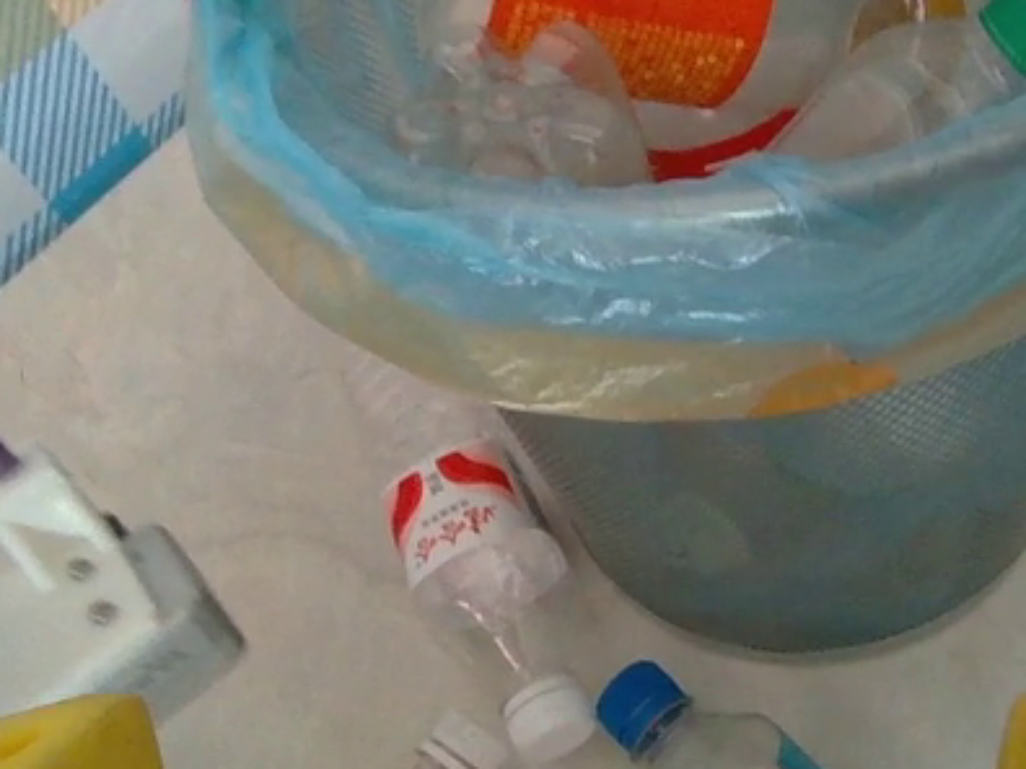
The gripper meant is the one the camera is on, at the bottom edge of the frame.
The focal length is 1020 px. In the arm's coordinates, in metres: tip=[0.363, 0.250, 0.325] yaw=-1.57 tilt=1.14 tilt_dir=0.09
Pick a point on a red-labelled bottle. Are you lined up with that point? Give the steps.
Red-labelled bottle: pixel (475, 532)
Spot straight below the gripper: below the picture
Offset right in the picture ≈ -0.090 m
Offset up in the picture ≈ 0.169 m
Picture right, in the arm's axes = (cos(yaw), sin(yaw)) = (cos(-1.57), sin(-1.57)) = (0.001, -1.000)
Picture up, in the arm's axes = (-sin(yaw), cos(yaw)) = (1.000, 0.001)
Move = offset right × picture right + offset up × picture up = -0.090 × (0.001, -1.000) + 0.169 × (1.000, 0.001) = (0.169, 0.090) m
Target = tip + move = (0.363, 0.250) + (0.169, 0.090) = (0.532, 0.340) m
Distance to move = √(0.169² + 0.090²) = 0.191 m
Lined up (within 0.02 m)? 0.191 ≥ 0.02, so no
